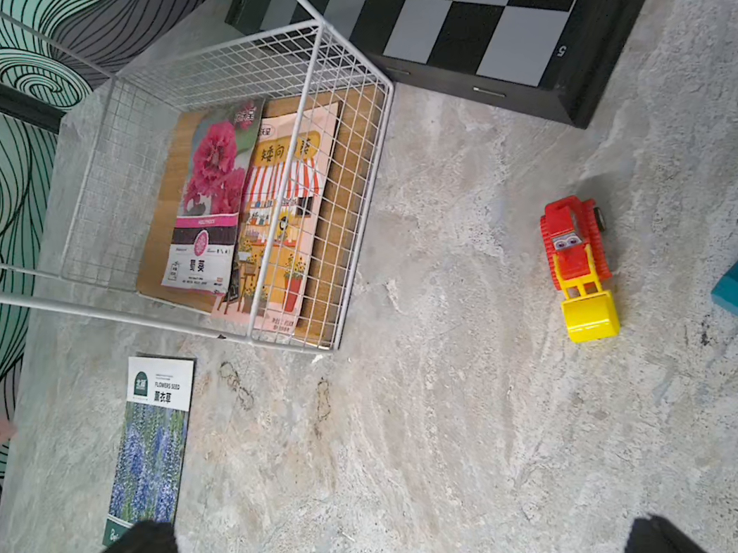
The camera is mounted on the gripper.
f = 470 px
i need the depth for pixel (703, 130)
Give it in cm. About 23.8 centimeters from the camera.
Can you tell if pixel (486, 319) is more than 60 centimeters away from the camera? no
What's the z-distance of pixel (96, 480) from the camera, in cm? Roughly 51.5 centimeters.
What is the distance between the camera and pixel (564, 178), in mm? 277 millimeters, roughly.
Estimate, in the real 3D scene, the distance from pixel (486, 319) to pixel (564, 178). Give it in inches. It comes to 3.6 inches.
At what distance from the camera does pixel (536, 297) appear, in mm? Around 273 millimeters.
